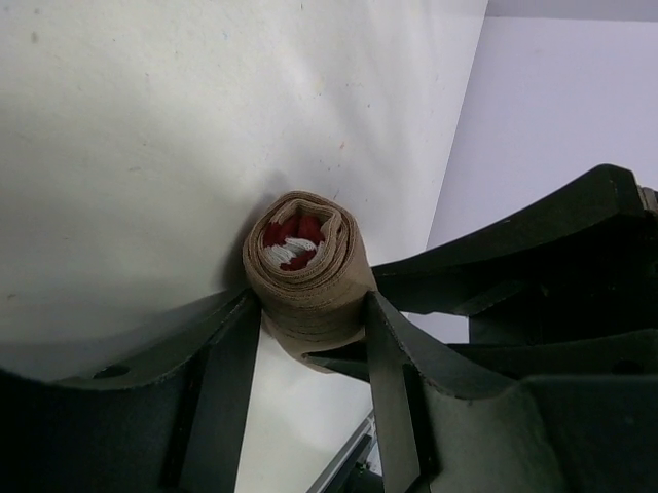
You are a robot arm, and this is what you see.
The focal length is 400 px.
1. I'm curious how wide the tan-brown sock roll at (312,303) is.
About 4 cm.
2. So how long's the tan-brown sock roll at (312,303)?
About 6 cm.
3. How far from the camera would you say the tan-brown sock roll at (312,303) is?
About 13 cm.
